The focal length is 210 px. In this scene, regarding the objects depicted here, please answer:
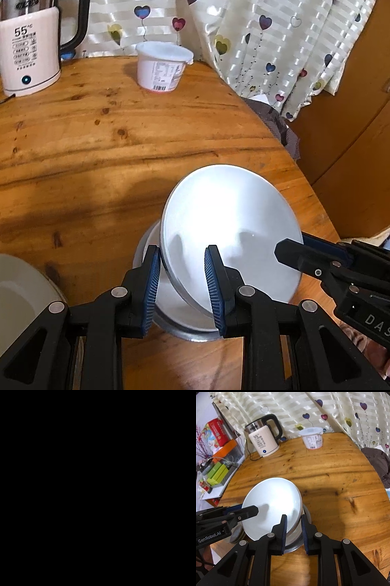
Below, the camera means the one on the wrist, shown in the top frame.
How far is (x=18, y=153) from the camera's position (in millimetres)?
220

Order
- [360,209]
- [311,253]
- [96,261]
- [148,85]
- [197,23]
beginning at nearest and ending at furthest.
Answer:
[311,253], [96,261], [148,85], [197,23], [360,209]

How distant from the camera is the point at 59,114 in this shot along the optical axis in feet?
0.932

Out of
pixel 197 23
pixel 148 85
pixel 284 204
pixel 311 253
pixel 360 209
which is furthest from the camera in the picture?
pixel 360 209

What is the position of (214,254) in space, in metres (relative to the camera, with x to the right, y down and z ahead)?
(0.011, 0.032, 0.108)

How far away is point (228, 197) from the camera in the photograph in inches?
6.43

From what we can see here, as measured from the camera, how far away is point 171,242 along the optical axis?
0.126 m

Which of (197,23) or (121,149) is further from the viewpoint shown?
(197,23)

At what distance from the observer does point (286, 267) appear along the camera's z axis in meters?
0.146

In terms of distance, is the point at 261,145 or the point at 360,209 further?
the point at 360,209

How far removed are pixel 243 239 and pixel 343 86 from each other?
98.8cm

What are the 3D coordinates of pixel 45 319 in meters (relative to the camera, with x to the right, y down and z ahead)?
(-0.053, 0.046, 0.051)

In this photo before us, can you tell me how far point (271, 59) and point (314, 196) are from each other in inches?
27.60

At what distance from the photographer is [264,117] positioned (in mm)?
775

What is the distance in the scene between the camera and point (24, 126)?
0.247 meters

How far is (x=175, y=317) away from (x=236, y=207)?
0.098 meters

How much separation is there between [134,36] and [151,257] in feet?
2.104

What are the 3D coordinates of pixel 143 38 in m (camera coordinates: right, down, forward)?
(-0.147, -0.476, 0.489)

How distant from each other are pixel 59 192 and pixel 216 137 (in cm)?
27.0

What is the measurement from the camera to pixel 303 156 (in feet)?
3.272

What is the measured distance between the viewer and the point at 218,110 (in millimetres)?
421

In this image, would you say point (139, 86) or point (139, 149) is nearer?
point (139, 149)

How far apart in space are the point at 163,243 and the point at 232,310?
2.15 inches
